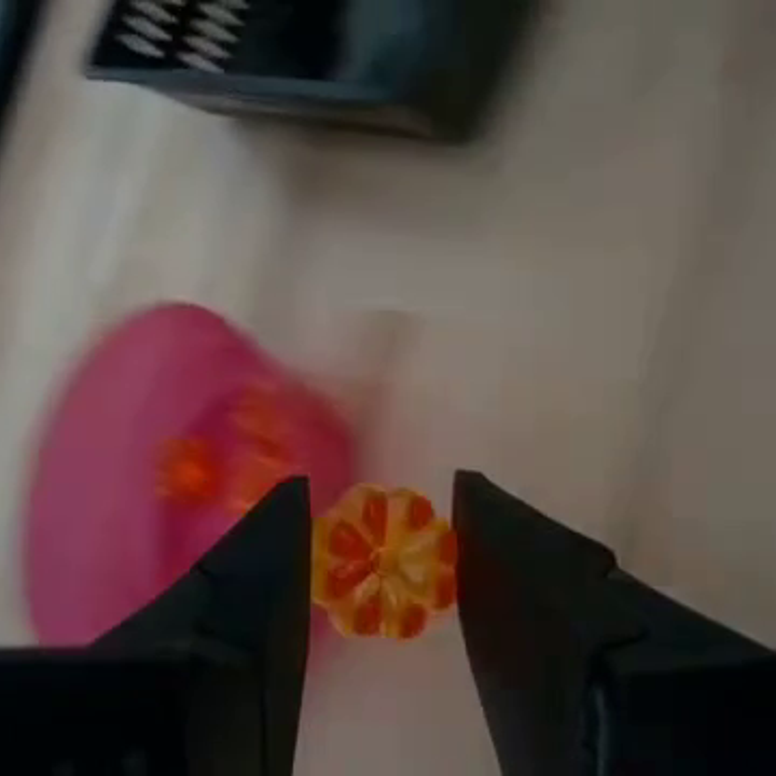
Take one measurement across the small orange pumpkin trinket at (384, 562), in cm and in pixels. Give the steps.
Real span: about 2.1 cm
Endpoints: (384, 488), (384, 636)
Span in pixels = 636 - 488 = 148 px
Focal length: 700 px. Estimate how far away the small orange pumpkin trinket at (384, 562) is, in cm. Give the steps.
Depth = focal length * real span / span in pixels = 700 * 2.1 / 148 = 9.9 cm
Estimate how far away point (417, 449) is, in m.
0.200
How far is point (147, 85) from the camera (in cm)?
23.2
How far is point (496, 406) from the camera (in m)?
0.188
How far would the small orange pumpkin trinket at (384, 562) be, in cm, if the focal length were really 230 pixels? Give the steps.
Depth = focal length * real span / span in pixels = 230 * 2.1 / 148 = 3.3 cm
